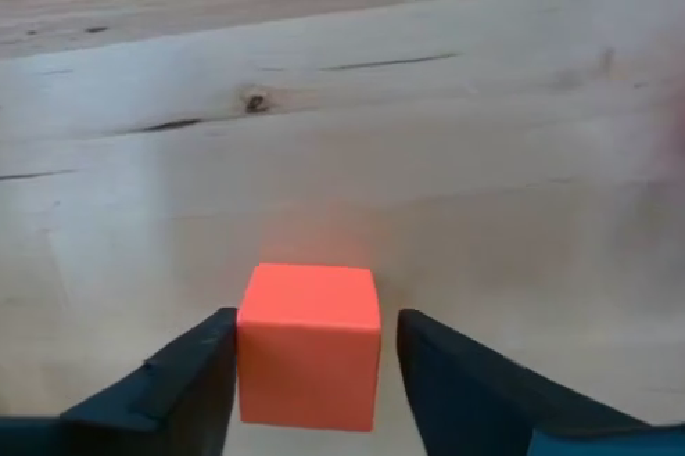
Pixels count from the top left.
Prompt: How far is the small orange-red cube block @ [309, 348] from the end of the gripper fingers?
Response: about 1.7 centimetres

